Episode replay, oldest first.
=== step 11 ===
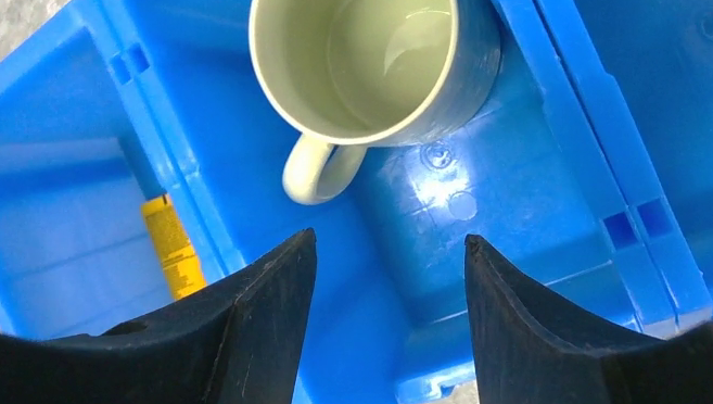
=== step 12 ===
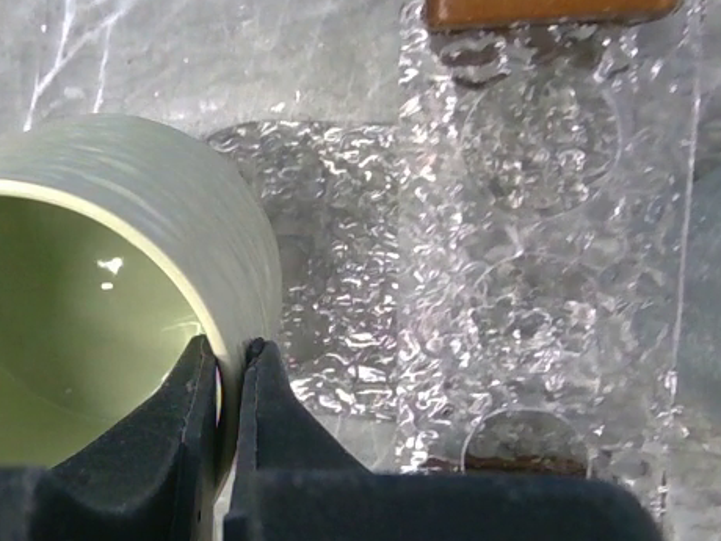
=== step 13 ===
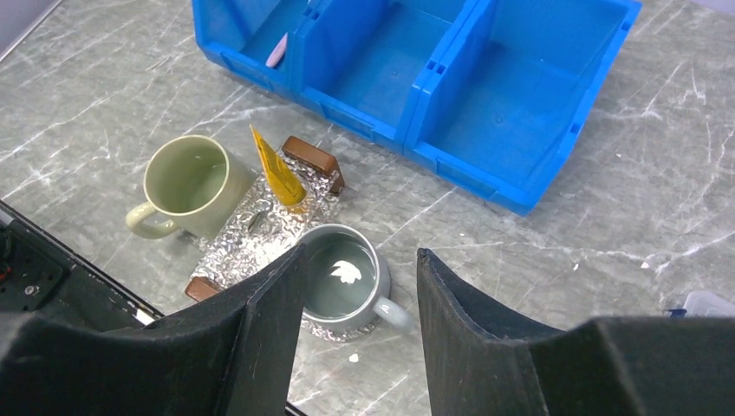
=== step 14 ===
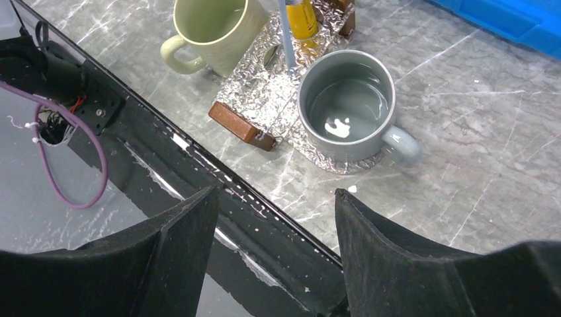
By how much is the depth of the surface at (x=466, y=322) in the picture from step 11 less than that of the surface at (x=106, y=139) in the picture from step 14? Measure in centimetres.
15.8

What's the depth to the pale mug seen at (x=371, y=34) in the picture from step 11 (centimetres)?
26.7

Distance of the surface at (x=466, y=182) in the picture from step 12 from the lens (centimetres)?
19.7

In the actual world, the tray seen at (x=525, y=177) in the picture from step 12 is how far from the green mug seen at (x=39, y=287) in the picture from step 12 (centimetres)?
13.8

